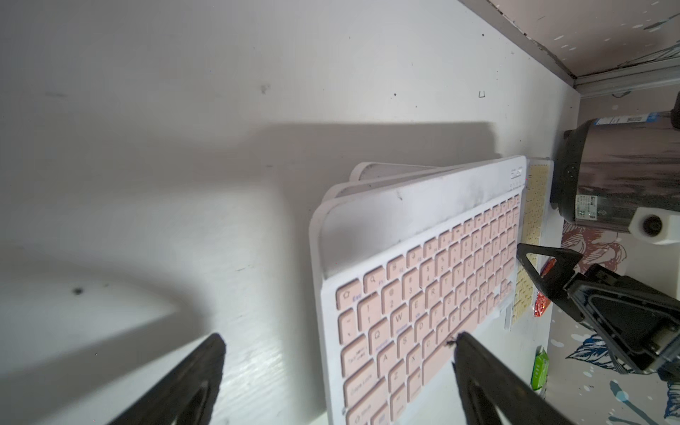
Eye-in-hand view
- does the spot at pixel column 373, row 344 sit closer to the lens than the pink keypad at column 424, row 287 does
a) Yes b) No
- a
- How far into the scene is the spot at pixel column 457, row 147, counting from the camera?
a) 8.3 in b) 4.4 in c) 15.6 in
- a
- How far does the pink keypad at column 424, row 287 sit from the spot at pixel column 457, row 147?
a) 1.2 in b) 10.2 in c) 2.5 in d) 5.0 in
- d
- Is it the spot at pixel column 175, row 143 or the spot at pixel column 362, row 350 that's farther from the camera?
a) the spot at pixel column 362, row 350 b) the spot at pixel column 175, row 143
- a
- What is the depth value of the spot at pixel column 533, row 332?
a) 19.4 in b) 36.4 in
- a
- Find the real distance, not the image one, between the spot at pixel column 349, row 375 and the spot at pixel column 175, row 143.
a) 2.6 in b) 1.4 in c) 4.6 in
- c
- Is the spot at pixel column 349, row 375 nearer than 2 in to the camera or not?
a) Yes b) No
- b
